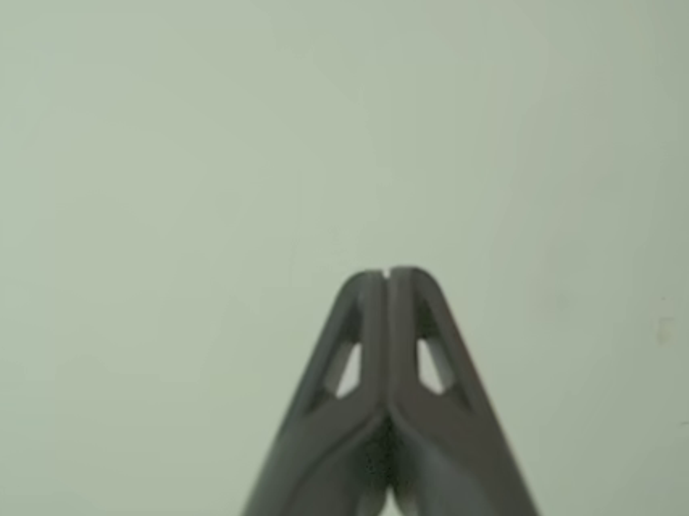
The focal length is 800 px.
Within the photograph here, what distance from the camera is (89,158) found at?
0.617m

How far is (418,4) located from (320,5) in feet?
0.231

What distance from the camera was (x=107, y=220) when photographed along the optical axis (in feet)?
2.112

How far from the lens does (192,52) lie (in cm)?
57.7

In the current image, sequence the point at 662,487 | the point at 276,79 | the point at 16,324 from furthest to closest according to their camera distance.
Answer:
the point at 662,487, the point at 16,324, the point at 276,79

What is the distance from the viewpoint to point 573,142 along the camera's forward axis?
0.622 m

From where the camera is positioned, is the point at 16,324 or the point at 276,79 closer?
the point at 276,79

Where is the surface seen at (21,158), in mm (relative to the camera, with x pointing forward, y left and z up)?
(617, 247, 77)

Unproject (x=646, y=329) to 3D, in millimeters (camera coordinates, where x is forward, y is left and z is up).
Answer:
(713, -272, -64)

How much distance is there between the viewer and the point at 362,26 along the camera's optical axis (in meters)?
0.570

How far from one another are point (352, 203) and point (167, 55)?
183 millimetres

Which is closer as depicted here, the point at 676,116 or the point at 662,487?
the point at 676,116

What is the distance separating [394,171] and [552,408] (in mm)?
291

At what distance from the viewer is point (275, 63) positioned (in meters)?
0.582

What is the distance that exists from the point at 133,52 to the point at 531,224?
34.1cm

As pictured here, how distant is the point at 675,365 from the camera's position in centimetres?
73.3

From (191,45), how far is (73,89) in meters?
0.095

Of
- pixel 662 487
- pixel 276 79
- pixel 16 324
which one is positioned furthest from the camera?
pixel 662 487

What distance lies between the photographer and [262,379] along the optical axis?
72.6 centimetres

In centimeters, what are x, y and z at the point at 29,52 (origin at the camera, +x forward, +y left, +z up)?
(57.6, 22.6, 14.9)

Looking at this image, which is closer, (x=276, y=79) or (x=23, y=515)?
(x=276, y=79)

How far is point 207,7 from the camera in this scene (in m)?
0.560

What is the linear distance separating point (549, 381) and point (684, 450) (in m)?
0.171
